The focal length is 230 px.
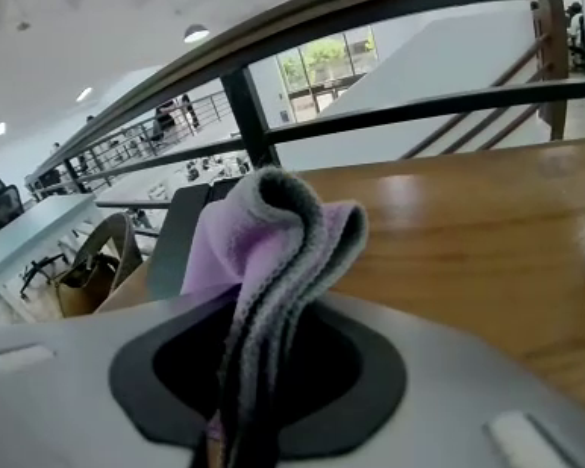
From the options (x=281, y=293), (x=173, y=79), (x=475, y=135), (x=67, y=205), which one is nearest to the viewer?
(x=281, y=293)

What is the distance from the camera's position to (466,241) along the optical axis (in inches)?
8.73

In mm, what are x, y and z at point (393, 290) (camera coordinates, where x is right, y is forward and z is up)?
(95, 219, -56)

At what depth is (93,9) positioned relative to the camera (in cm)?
207.0

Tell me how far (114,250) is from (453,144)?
91.51 inches

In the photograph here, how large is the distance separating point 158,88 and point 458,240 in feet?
2.332

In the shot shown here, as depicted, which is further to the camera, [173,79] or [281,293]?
[173,79]

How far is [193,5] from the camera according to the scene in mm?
3331

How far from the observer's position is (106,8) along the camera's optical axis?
7.388 ft

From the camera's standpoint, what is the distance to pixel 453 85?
52.16 inches

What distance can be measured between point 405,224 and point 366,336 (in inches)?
8.96

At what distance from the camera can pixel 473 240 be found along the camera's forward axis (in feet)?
0.721

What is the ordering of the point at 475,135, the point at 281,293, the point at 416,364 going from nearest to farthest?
1. the point at 416,364
2. the point at 281,293
3. the point at 475,135

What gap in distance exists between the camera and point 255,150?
505 millimetres

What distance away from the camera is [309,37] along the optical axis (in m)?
0.338

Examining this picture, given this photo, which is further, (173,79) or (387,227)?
(173,79)

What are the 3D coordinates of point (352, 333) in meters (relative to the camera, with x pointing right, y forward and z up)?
(0.020, 0.077, -0.033)

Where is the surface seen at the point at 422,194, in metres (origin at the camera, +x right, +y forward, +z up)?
(0.178, 0.296, 0.047)

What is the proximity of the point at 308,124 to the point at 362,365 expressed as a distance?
20.01 inches

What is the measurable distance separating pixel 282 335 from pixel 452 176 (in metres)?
0.338

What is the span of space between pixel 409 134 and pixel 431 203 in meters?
1.690

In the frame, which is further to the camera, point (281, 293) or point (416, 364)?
point (281, 293)

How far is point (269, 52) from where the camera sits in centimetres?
37.1
